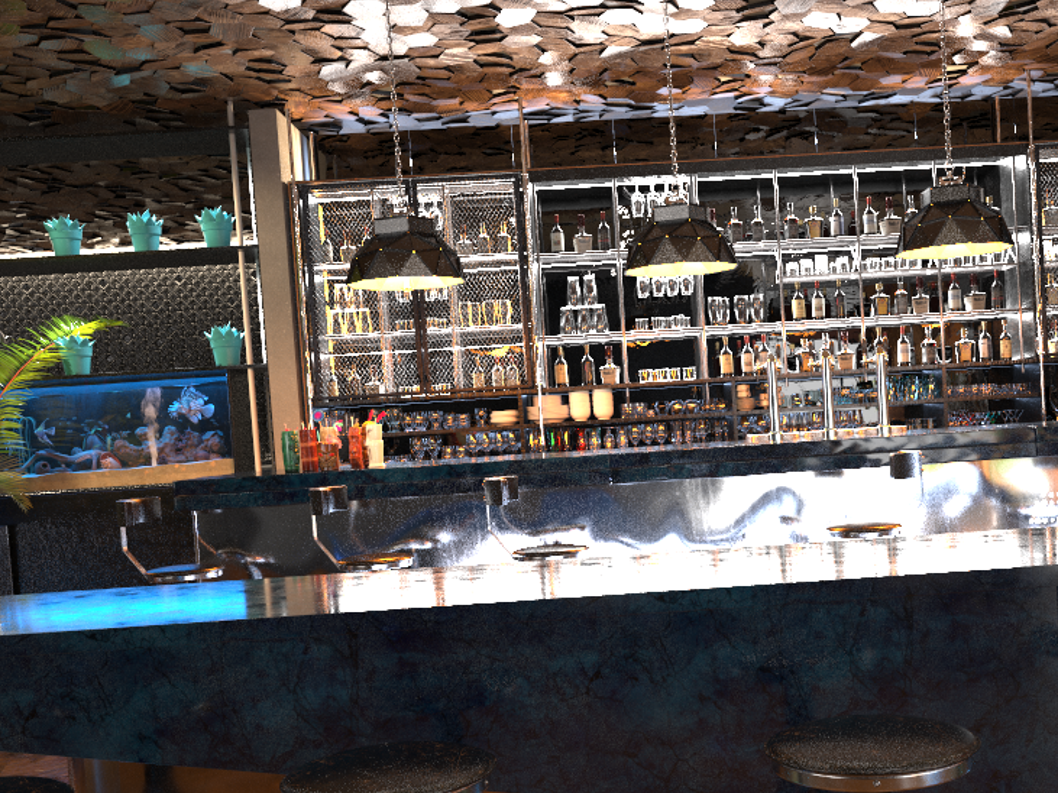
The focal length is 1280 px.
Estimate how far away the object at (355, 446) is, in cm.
641.3
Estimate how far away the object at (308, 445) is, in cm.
629.7
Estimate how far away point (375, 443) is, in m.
6.14
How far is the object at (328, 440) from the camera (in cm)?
638.1
